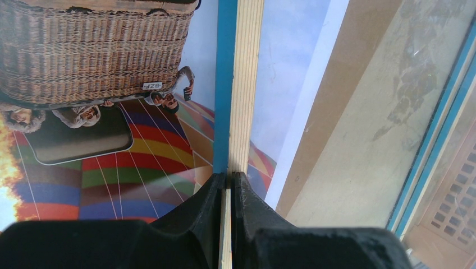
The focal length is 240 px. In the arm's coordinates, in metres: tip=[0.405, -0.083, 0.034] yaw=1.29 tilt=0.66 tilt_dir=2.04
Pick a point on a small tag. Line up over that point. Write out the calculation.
Small tag: pixel (151, 86)
Spot straight below the gripper: (217, 165)
Error right in the picture ≈ -0.035 m
Error up in the picture ≈ 0.057 m
Picture right, in the arm's axes = (cos(yaw), sin(yaw)) = (cos(1.29), sin(1.29)) = (0.277, 0.961)
Picture up, in the arm's axes = (-sin(yaw), cos(yaw)) = (-0.961, 0.277)
Move = error right × picture right + error up × picture up = -0.035 × (0.277, 0.961) + 0.057 × (-0.961, 0.277) = (-0.064, -0.018) m
Target = tip + move = (0.405, -0.083) + (-0.064, -0.018) = (0.341, -0.101) m
Distance to move = √((-0.064)² + (-0.018)²) = 0.066 m
Lined up already (within 0.02 m)? 0.066 ≥ 0.02, so no
